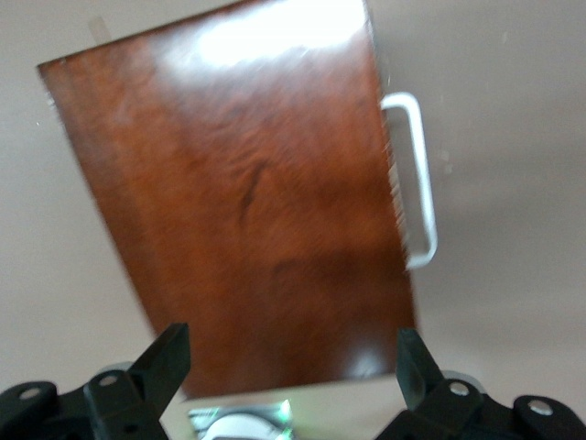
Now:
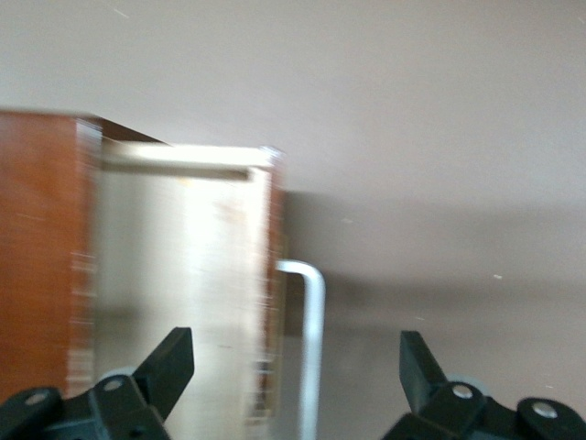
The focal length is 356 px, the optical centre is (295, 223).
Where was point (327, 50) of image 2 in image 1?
out of view
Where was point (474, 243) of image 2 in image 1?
out of view
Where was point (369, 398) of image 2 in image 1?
[557, 196]
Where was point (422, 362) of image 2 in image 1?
on the gripper
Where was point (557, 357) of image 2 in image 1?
out of view
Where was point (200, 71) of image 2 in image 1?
out of view
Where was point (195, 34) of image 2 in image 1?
out of view
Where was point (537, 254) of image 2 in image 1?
out of view
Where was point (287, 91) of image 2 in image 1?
out of view
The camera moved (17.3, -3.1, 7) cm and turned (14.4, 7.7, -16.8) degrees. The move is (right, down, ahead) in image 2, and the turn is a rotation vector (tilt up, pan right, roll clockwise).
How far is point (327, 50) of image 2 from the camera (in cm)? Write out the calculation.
Same point in image 1: out of view, so can't triangulate
Estimated depth: about 40.0 cm
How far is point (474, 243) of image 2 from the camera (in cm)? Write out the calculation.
Same point in image 1: out of view, so can't triangulate
Estimated depth: about 40.4 cm
